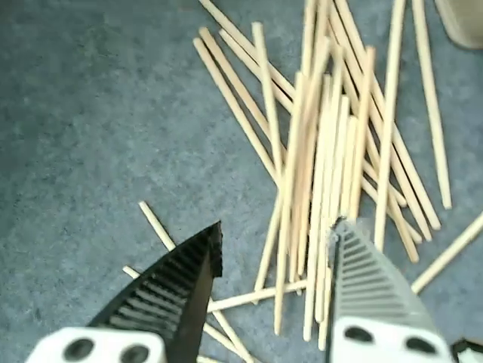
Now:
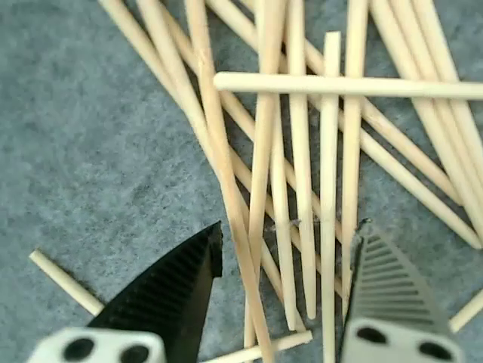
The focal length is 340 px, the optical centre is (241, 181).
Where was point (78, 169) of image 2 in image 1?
[180, 154]
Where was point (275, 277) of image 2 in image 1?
[282, 240]
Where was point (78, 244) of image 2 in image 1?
[167, 200]
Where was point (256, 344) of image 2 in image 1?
[264, 288]
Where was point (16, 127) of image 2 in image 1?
[154, 126]
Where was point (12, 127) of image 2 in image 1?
[151, 126]
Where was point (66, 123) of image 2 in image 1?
[180, 127]
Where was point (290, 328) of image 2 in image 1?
[289, 278]
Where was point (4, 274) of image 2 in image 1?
[119, 214]
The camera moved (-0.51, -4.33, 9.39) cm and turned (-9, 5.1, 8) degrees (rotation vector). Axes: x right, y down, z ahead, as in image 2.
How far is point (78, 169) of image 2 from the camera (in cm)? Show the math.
Same point in image 1: (180, 154)
Lens distortion: small
With the camera's turn undone = (180, 154) rotated by (9, -5.1, -8) degrees = (139, 110)
Disparity in x = 139 − 78 = 61 px
Pixels from centre = 139 − 241 = -102 px
Depth = (focal length × move right − pixels from centre × move ahead) ÷ disparity = (340 × (-0.51) − (-102) × 9.39) ÷ 61 = (-173.4 − (-957.78)) ÷ 61 = 784.38 ÷ 61 = 12.9 cm
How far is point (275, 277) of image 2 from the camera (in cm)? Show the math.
Same point in image 1: (282, 240)
Lens distortion: small
With the camera's turn undone = (282, 240) rotated by (9, -5.1, -8) degrees = (255, 182)
Disparity in y = 182 − 277 = -95 px
Pixels from centre = 182 − 181 = 1 px
Depth = (focal length × move down − pixels from centre × move ahead) ÷ disparity = (340 × (-4.33) − 1 × 9.39) ÷ (-95) = (-1472.2 − 9.39) ÷ (-95) = -1481.59 ÷ (-95) = 15.6 cm
